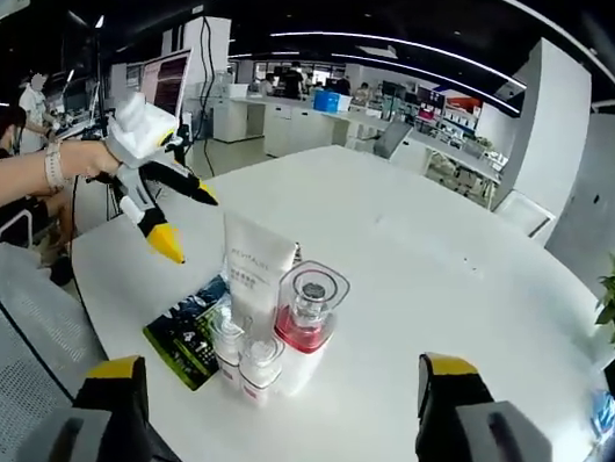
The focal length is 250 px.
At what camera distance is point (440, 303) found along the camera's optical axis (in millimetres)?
365

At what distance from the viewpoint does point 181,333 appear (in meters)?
0.251

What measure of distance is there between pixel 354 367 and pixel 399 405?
0.077 metres

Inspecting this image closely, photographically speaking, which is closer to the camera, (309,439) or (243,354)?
(243,354)

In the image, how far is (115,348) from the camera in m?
0.207

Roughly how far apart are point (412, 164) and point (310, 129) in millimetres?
1181

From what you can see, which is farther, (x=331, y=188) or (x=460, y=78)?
(x=460, y=78)

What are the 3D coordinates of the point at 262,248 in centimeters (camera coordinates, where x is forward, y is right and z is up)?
(15.1, -2.8, -1.1)

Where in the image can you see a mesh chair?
(19, 354)

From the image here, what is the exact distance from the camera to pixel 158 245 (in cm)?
21.2

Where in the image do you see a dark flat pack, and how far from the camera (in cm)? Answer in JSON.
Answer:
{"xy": [187, 332], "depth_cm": 25.4}

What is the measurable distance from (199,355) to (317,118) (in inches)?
104.84

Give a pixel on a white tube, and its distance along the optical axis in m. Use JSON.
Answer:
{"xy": [259, 266], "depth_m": 0.157}

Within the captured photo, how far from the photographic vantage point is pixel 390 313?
33.5cm

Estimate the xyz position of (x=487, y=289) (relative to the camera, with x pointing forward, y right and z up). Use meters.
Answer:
(0.415, 0.398, -0.116)

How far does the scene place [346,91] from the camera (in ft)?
16.505

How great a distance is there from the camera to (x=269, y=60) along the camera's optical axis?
4655 millimetres

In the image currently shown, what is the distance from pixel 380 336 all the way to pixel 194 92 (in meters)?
4.183

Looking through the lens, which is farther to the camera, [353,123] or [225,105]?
[225,105]

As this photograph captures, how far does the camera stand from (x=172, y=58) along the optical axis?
44.3cm
